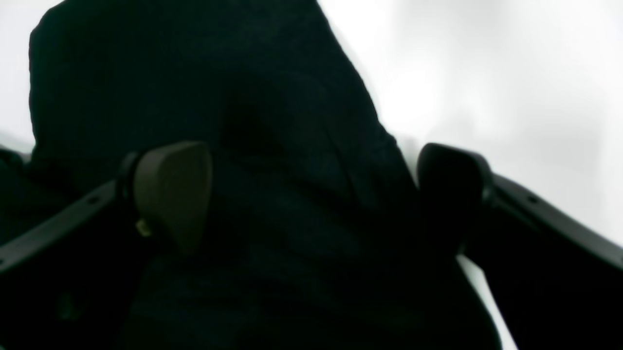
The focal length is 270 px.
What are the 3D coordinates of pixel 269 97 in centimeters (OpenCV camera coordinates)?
(-1.7, -3.2, 10.8)

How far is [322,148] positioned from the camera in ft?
0.35

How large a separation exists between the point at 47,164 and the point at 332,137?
13.3 cm

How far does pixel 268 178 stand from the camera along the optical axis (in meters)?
0.11

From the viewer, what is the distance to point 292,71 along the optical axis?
108mm

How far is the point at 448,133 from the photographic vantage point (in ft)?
0.43

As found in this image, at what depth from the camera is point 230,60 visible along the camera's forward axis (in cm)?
11.0

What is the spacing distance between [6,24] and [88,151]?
0.425ft

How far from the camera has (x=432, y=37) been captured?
133mm

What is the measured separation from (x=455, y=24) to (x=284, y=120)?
0.10 m

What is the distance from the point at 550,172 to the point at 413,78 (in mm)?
79

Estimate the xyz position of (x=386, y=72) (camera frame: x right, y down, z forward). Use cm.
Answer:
(3.8, -5.3, 13.6)

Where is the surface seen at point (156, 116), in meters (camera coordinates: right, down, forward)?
(-0.069, -0.026, 0.119)

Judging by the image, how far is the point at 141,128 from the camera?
0.393 ft

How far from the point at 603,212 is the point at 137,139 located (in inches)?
8.49

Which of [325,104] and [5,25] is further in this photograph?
[5,25]

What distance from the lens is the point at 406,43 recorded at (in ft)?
0.44

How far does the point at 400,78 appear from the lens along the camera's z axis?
0.445ft

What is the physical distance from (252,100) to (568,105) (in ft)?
0.48

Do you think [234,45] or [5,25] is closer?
[234,45]

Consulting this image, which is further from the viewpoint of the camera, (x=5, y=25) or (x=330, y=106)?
(x=5, y=25)
